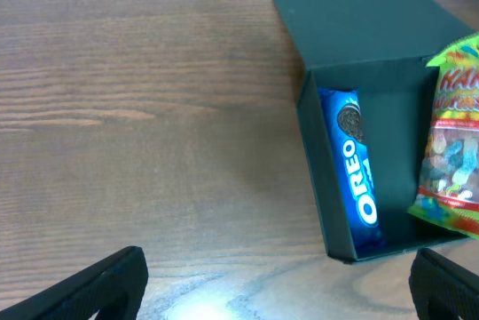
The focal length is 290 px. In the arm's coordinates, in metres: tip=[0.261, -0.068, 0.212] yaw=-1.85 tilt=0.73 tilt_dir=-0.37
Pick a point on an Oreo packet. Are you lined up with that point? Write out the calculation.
Oreo packet: pixel (340, 101)
Spot straight below the gripper: (256, 247)
Gap right in the picture: about 0.084 m
Gap up in the picture: about 0.151 m
Picture right, in the arm's axes = (cos(yaw), sin(yaw)) = (cos(-1.85), sin(-1.85)) = (-0.276, -0.961)
Picture up, in the arm's axes = (-sin(yaw), cos(yaw)) = (0.961, -0.276)
Move = gap right * picture right + gap up * picture up = 0.084 * (-0.276, -0.961) + 0.151 * (0.961, -0.276) = (0.122, -0.122) m
New position = tip + move = (0.261, -0.068) + (0.122, -0.122) = (0.383, -0.190) m
Distance to move = sqrt(0.122^2 + (-0.122)^2) = 0.173 m
Lined up (within 0.02 m)? 0.173 >= 0.02, so no
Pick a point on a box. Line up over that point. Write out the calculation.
Box: pixel (367, 41)
Spot straight below the gripper: (256, 247)
Gap right in the picture: about 0.114 m
Gap up in the picture: about 0.219 m
Picture right, in the arm's axes = (cos(yaw), sin(yaw)) = (cos(-1.85), sin(-1.85)) = (-0.276, -0.961)
Picture up, in the arm's axes = (-sin(yaw), cos(yaw)) = (0.961, -0.276)
Move = gap right * picture right + gap up * picture up = 0.114 * (-0.276, -0.961) + 0.219 * (0.961, -0.276) = (0.179, -0.170) m
New position = tip + move = (0.261, -0.068) + (0.179, -0.170) = (0.440, -0.238) m
Distance to move = sqrt(0.179^2 + (-0.170)^2) = 0.247 m
Already lined up (within 0.02 m)? 0.247 >= 0.02, so no
